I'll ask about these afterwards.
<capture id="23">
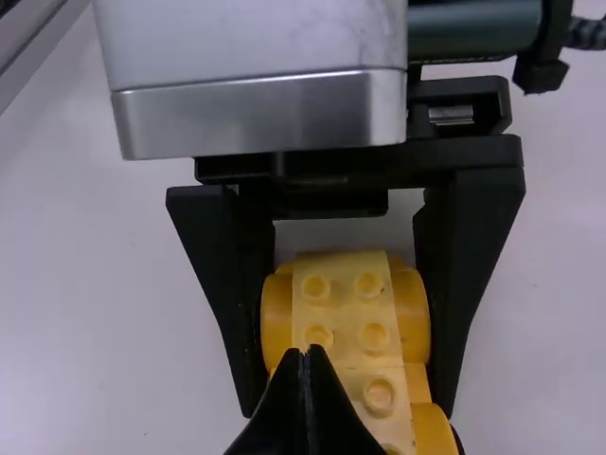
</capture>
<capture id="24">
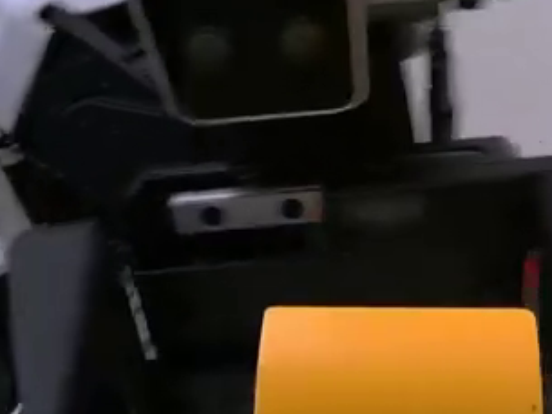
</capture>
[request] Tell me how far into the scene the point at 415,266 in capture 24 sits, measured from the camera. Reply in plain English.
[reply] About 17.2 cm.
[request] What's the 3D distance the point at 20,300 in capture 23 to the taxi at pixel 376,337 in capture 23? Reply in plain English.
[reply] ~16.8 cm
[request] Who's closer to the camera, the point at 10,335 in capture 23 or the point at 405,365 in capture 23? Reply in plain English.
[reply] The point at 405,365 in capture 23 is closest.
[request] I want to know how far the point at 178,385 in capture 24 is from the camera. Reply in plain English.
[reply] 19.1 cm, roughly.
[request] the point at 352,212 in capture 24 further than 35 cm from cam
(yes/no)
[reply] no
